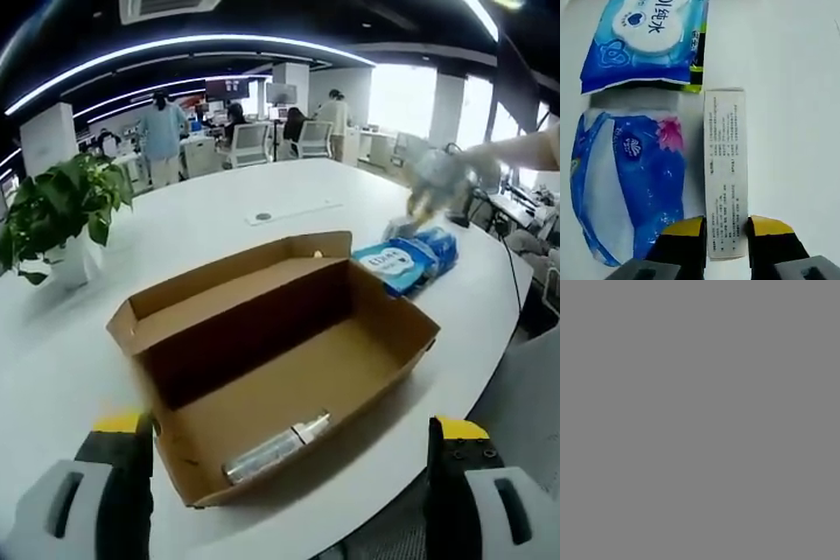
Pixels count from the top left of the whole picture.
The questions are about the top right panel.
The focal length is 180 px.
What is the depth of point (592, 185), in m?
0.090
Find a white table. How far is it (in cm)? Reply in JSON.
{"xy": [811, 108], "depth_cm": 20.5}
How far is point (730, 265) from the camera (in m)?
0.164
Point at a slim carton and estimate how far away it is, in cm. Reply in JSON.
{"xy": [726, 172], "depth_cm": 11.2}
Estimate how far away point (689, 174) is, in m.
0.166
